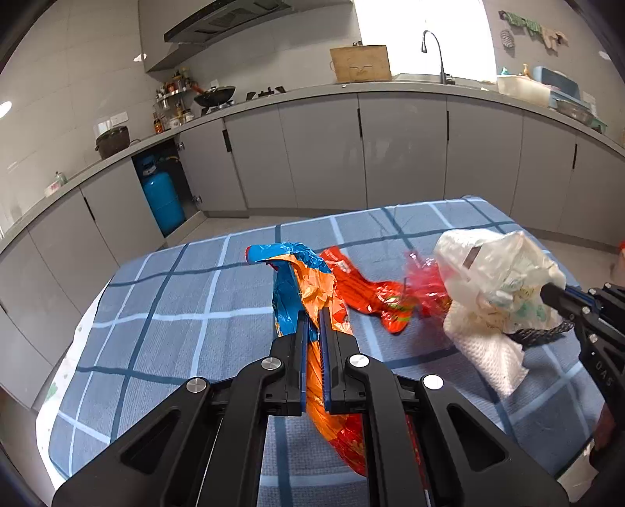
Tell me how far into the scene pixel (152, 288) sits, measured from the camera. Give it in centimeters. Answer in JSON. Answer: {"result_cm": 36.9}
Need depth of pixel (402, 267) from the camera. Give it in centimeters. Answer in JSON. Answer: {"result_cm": 32.1}
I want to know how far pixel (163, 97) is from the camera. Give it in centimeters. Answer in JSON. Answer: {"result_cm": 149.2}
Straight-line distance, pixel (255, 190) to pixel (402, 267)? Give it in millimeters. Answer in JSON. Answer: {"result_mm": 1341}
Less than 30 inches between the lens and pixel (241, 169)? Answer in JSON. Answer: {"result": false}
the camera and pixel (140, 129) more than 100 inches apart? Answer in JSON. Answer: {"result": false}
